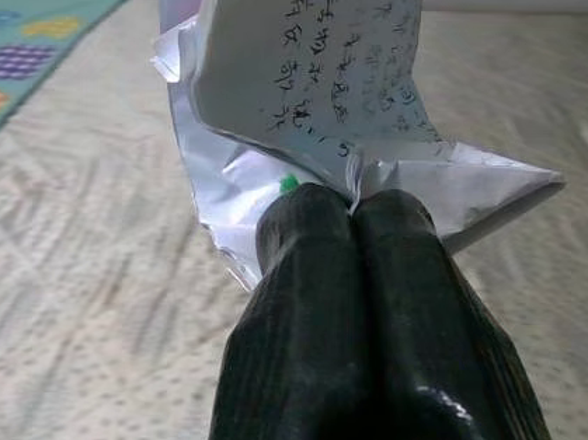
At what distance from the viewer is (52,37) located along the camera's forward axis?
1.092 m

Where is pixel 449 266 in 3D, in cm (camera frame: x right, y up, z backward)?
(2.0, -0.6, -7.4)

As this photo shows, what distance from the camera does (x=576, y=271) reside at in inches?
25.40

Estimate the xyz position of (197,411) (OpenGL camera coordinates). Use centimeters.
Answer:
(-8.4, -16.5, -50.2)

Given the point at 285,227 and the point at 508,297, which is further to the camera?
the point at 508,297

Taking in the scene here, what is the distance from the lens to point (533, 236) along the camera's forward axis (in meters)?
0.689

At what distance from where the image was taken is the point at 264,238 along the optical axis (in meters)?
0.102

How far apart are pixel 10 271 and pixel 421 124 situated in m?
0.600

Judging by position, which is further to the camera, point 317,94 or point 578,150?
point 578,150

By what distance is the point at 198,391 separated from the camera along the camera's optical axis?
516 mm

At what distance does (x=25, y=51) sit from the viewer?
1.042 metres

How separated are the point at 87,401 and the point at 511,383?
1.669ft

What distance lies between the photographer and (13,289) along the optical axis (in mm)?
609

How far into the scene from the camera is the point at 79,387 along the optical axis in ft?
1.705

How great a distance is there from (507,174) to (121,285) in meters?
0.547

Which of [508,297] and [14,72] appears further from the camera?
[14,72]

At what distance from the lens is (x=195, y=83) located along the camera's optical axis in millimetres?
106

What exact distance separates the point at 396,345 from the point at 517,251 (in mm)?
652

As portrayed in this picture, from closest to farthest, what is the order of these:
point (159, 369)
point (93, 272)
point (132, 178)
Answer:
point (159, 369) < point (93, 272) < point (132, 178)

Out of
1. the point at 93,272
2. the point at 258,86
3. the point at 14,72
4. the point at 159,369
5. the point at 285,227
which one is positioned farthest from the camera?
the point at 14,72

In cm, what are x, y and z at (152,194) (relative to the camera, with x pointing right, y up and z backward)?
(-18.3, 3.3, -73.3)

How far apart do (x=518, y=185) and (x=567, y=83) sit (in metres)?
1.007

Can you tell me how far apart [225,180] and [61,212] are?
24.98 inches
